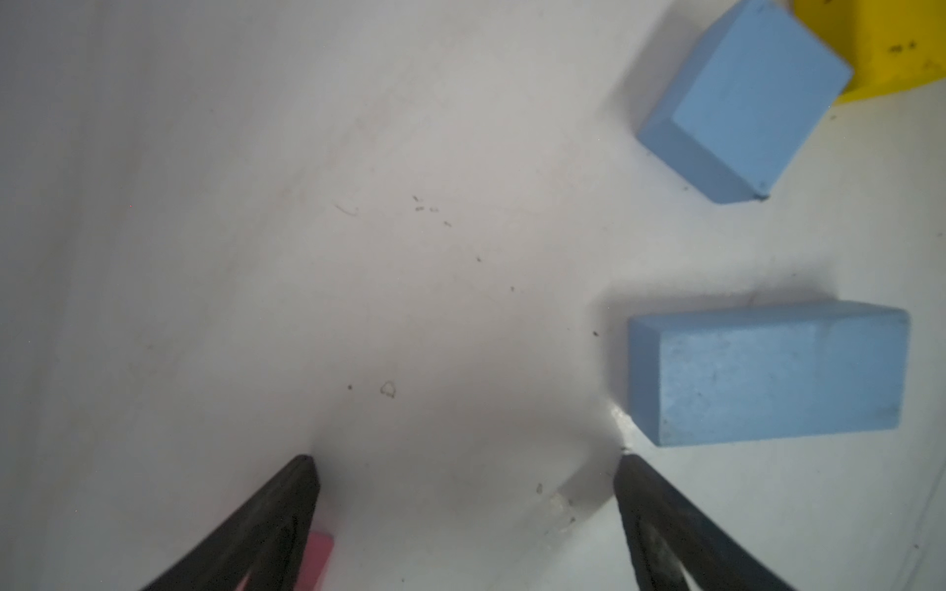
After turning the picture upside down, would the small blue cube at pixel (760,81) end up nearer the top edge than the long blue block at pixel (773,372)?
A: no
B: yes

A

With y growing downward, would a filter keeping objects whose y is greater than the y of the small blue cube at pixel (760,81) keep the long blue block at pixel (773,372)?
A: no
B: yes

B

